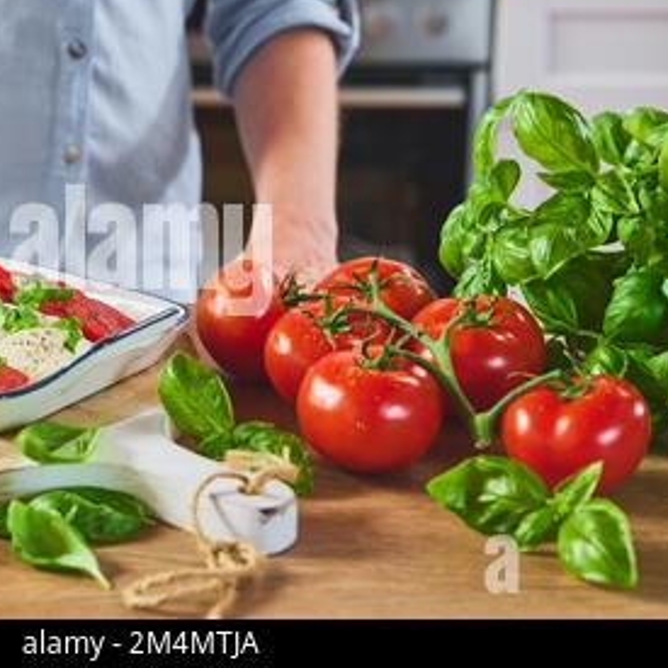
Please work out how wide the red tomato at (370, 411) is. About 0.07 m
